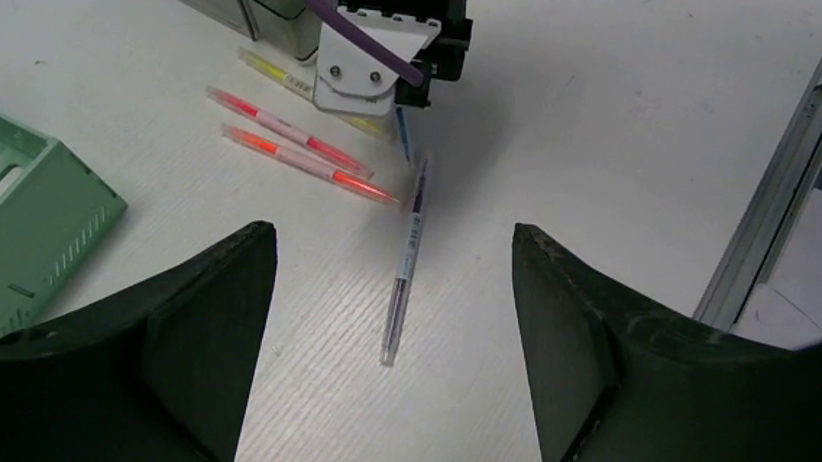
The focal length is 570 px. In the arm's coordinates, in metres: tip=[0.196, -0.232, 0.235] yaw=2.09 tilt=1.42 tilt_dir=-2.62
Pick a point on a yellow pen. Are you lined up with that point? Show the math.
Yellow pen: pixel (275, 73)
Spot straight below the gripper: (405, 389)
Gap right in the picture ≈ -0.108 m
Gap up in the picture ≈ 0.239 m
Picture right, in the arm's axes = (cos(yaw), sin(yaw)) = (cos(2.09), sin(2.09)) = (-0.496, 0.868)
Picture up, in the arm's axes = (-sin(yaw), cos(yaw)) = (-0.868, -0.496)
Move = gap right × picture right + gap up × picture up = -0.108 × (-0.496, 0.868) + 0.239 × (-0.868, -0.496) = (-0.154, -0.212) m
New position = tip + move = (0.196, -0.232) + (-0.154, -0.212) = (0.042, -0.444) m
Distance to move = √((-0.154)² + (-0.212)²) = 0.262 m
Lined up (within 0.02 m)? 0.262 ≥ 0.02, so no
